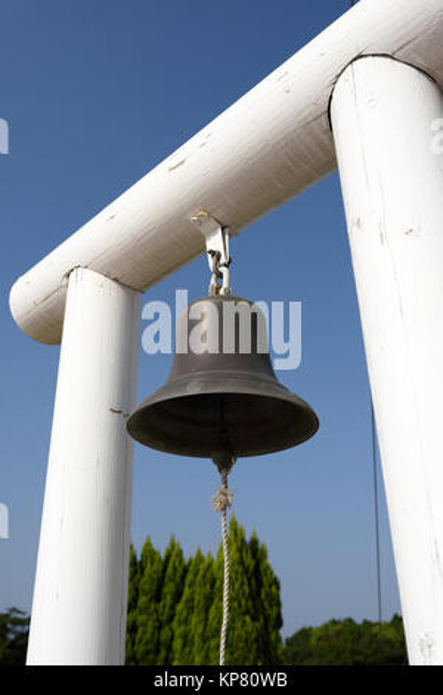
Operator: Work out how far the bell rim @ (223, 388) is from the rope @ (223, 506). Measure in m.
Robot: Going straight from the bell rim @ (223, 388) to the rope @ (223, 506) covers 0.207 m.
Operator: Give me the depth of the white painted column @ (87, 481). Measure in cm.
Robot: The estimated depth of the white painted column @ (87, 481) from the camera is 198.4 cm.
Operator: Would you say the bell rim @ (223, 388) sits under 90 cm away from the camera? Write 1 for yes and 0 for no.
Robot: 0
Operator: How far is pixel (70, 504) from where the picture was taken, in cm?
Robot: Measured from the camera, pixel (70, 504) is 196.1 cm away.
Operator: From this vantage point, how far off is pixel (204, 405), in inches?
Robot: In camera coordinates, pixel (204, 405) has a depth of 81.3 in.
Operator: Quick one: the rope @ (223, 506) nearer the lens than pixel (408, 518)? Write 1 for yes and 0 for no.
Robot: 0
